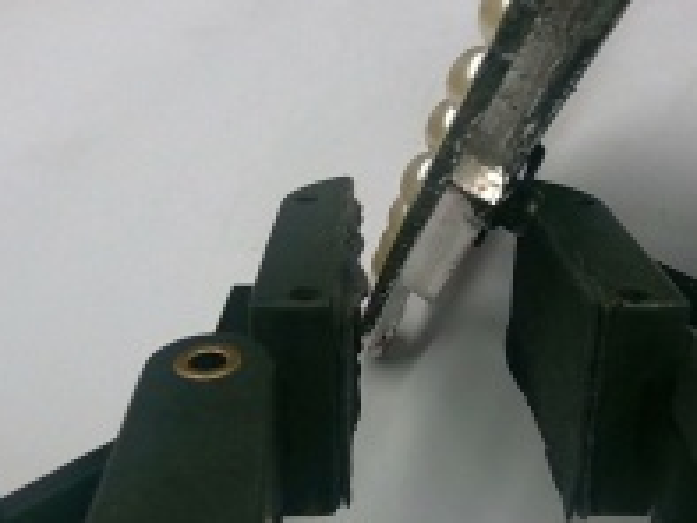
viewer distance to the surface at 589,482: 8.5 centimetres
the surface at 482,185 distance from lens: 8.9 centimetres
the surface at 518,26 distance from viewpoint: 7.6 centimetres
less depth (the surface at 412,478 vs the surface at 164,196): the surface at 412,478
